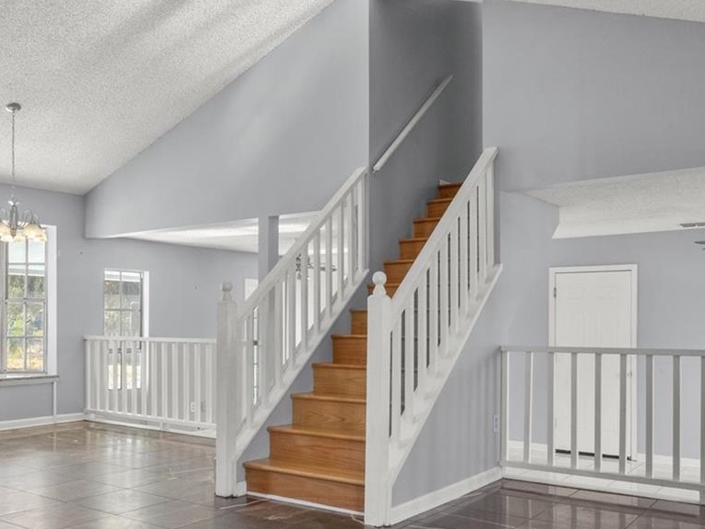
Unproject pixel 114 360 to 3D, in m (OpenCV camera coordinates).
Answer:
(-2.59, 1.05, 8.12)

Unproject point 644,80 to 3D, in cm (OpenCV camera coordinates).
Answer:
(177, -110, 500)

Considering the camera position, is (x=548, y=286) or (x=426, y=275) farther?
(x=548, y=286)

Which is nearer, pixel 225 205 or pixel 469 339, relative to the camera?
pixel 469 339

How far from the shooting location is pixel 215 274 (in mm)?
10672

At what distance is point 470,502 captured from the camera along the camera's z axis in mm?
4657

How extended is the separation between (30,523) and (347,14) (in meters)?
4.42

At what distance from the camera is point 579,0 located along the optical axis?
4715 mm

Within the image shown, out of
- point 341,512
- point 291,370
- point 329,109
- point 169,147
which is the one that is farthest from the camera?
point 169,147

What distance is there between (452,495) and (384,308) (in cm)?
140

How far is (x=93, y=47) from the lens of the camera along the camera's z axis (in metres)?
5.86

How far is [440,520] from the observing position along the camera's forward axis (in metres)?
4.22

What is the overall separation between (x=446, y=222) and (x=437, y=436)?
130 cm

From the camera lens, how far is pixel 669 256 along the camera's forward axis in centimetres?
805

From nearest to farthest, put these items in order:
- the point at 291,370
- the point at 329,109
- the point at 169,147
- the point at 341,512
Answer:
the point at 341,512 < the point at 291,370 < the point at 329,109 < the point at 169,147

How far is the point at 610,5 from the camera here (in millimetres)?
4713

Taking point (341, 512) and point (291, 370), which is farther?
point (291, 370)

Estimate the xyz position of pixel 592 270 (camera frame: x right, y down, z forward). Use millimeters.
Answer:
(2509, 95, 8370)

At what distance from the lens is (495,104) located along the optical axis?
5.60 meters

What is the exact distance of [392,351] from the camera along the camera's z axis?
425cm

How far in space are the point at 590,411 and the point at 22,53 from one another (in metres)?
6.06

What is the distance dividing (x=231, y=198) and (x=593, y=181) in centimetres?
319

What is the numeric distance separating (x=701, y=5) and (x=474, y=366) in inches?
92.9
